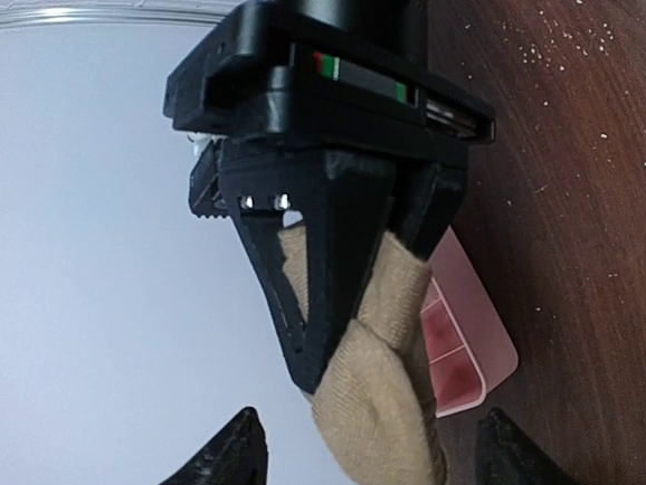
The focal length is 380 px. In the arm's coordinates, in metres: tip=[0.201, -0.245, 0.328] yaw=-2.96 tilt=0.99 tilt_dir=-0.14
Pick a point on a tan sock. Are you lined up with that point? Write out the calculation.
Tan sock: pixel (372, 401)
Spot straight below the gripper: (373, 428)
Error right in the picture ≈ -0.003 m
Error up in the picture ≈ 0.008 m
Picture right, in the arm's axes = (cos(yaw), sin(yaw)) = (cos(-2.96), sin(-2.96)) = (-0.984, -0.181)
Picture up, in the arm's axes = (-sin(yaw), cos(yaw)) = (0.181, -0.984)
Move = error right × picture right + error up × picture up = -0.003 × (-0.984, -0.181) + 0.008 × (0.181, -0.984) = (0.004, -0.007) m
New position = tip + move = (0.201, -0.245) + (0.004, -0.007) = (0.205, -0.252) m
Length of the move = √(0.004² + (-0.007)²) = 0.008 m
Lined up (within 0.02 m)? 0.008 < 0.02, so yes
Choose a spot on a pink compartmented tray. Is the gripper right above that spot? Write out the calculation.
Pink compartmented tray: pixel (469, 345)
Spot straight below the gripper: (373, 428)
Error right in the picture ≈ -0.154 m (measured in the arm's xy plane; from this camera angle, the point appears right of the landing spot)
Error up in the picture ≈ -0.101 m (measured in the arm's xy plane; from this camera angle, the point appears above the landing spot)
Picture right, in the arm's axes = (cos(yaw), sin(yaw)) = (cos(-2.96), sin(-2.96)) = (-0.984, -0.181)
Picture up, in the arm's axes = (-sin(yaw), cos(yaw)) = (0.181, -0.984)
Move = error right × picture right + error up × picture up = -0.154 × (-0.984, -0.181) + (-0.101) × (0.181, -0.984) = (0.133, 0.127) m
New position = tip + move = (0.201, -0.245) + (0.133, 0.127) = (0.334, -0.118) m
Length of the move = √(0.133² + 0.127²) = 0.184 m
Lined up (within 0.02 m)? 0.184 ≥ 0.02, so no
